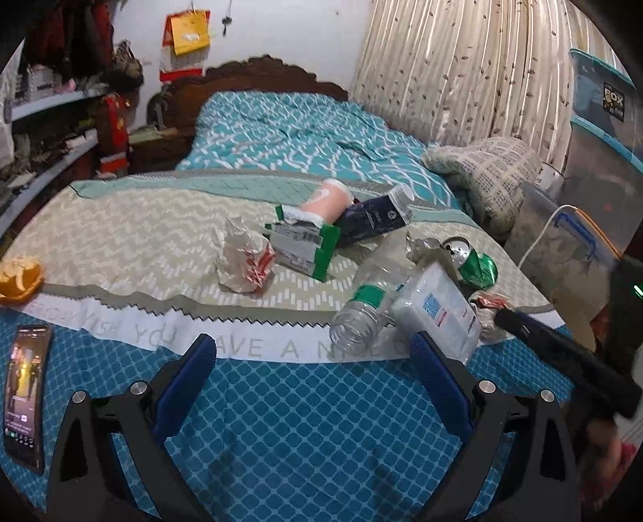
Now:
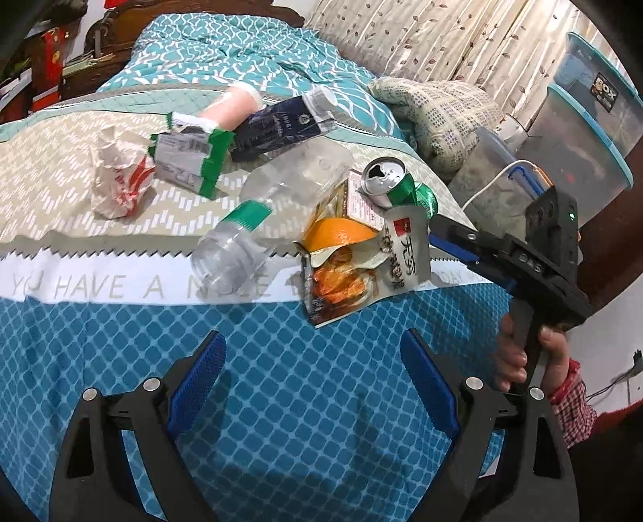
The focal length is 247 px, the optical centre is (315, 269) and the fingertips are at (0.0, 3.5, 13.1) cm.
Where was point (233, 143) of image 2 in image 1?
[339, 235]
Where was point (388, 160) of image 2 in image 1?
[456, 240]
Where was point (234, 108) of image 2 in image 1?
[332, 203]
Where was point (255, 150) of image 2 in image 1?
[351, 239]
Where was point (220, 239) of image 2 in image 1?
[351, 314]
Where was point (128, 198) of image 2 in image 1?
[258, 277]
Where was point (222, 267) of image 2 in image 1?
[356, 335]
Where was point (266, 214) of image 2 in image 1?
[382, 294]
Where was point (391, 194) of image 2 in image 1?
[461, 269]
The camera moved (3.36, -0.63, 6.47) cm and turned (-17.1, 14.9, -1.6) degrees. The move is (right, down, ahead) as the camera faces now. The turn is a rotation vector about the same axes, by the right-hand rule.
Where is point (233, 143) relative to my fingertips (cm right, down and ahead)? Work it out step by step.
Same point in image 1: (339, 235)
Lens distortion: too large to triangulate
Estimated depth ≈ 24.7 cm
Right of the camera ≈ -9.4 cm
Down from the camera ≈ -14.6 cm
Offset = (right, down, depth) − fingertips = (-9.4, -14.6, 24.7) − (0.0, 3.5, 13.1) = (-9.4, -18.1, 11.6) cm
Between the fingers? no
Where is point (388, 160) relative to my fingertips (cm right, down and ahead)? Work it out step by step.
Same point in image 1: (456, 240)
Lens distortion: too large to triangulate
Estimated depth ≈ 25.7 cm
Right of the camera ≈ 8.5 cm
Down from the camera ≈ -12.6 cm
Offset = (right, down, depth) − fingertips = (8.5, -12.6, 25.7) − (0.0, 3.5, 13.1) = (8.5, -16.1, 12.6) cm
Between the fingers? no
